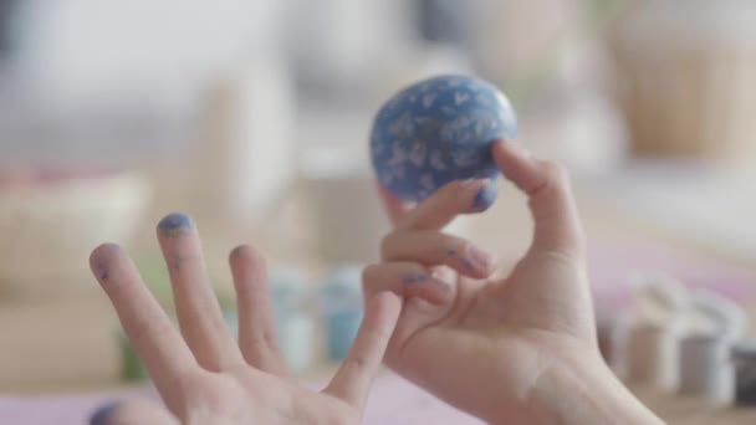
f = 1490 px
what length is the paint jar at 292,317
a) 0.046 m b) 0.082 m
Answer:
a) 0.046 m
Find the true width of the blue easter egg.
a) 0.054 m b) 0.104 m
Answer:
a) 0.054 m
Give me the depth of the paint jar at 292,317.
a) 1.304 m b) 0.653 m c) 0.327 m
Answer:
b) 0.653 m
